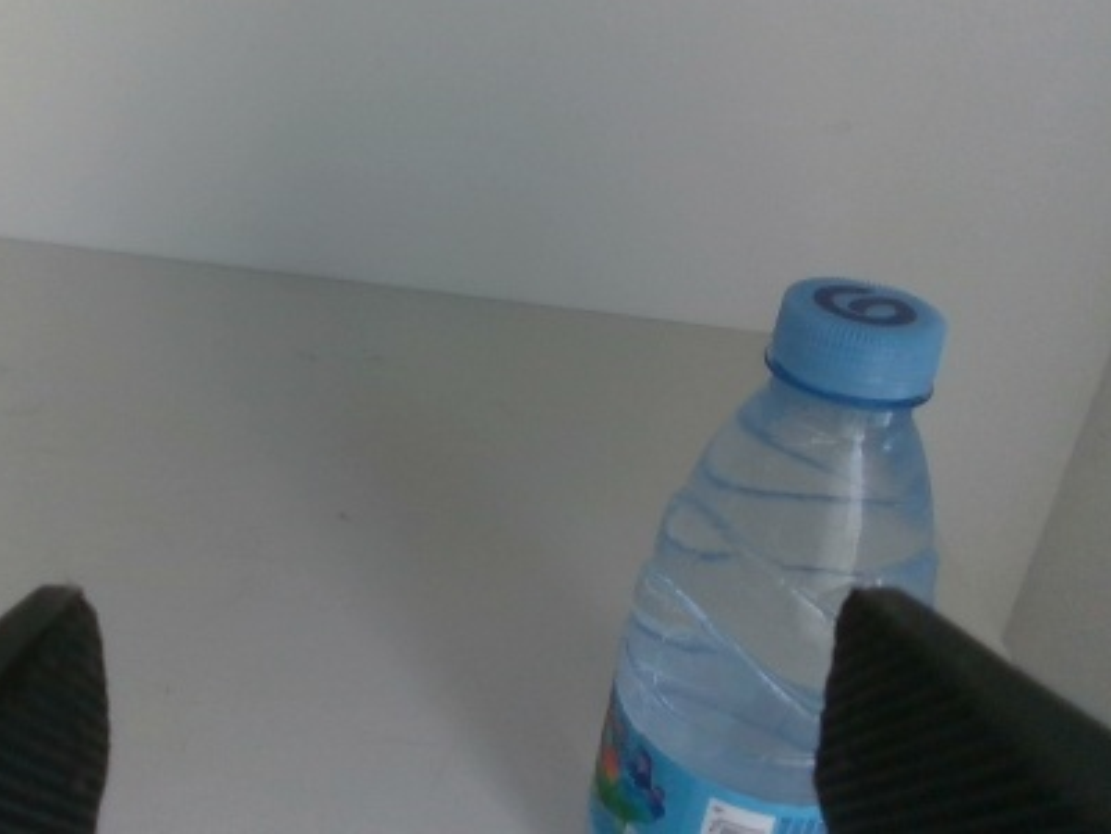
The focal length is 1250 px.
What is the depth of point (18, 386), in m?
0.51
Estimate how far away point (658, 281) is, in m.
0.65
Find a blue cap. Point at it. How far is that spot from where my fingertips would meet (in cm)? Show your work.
Where the fingertips would meet: pixel (476, 668), depth ≈ 11.9 cm
Blue cap: pixel (860, 333), depth ≈ 23.2 cm
Ahead = object depth − fingertip depth = 23.2 − 11.9 = 11.3 cm
Right of the fingertips ≈ 7.7 cm
Down from the fingertips ≈ -3.2 cm
Straight-line distance = √(ahead² + right² + down²) = √(11.3² + 7.7² + (-3.2)²) = 14.0 cm
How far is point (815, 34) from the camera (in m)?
0.58
